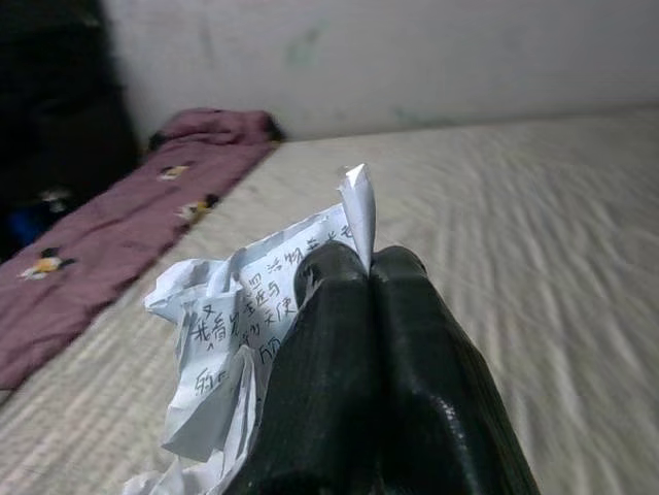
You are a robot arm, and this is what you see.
Give me the depth of point (516, 308). Roughly is fine.
Approx. 57 cm
I need to know: is point (122, 377) over 100 cm from the camera? Answer yes or no.
No
If I'm looking through this camera, how far away is the crumpled white paper at (248, 310)? Roughly is fine.
Approx. 13 cm
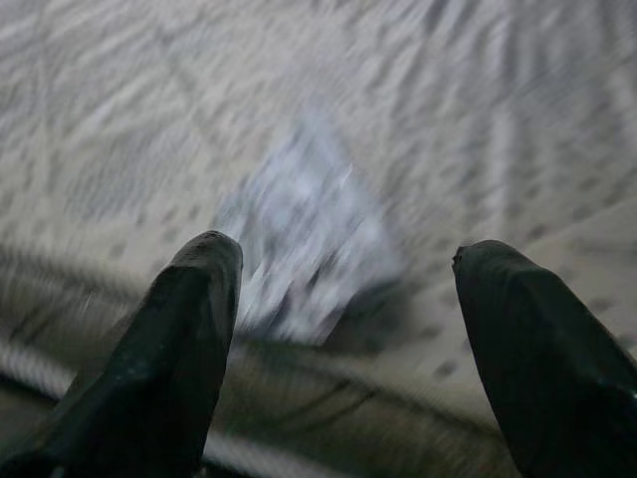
Give me the depth of point (384, 97). Roughly is fine.
Approx. 28 cm
I need to know: is the wrapper at (304, 240) over 8 cm from the camera? Answer yes or no.
Yes
If I'm looking through this camera, how far away is point (508, 173)? Roughly is fine.
Approx. 22 cm
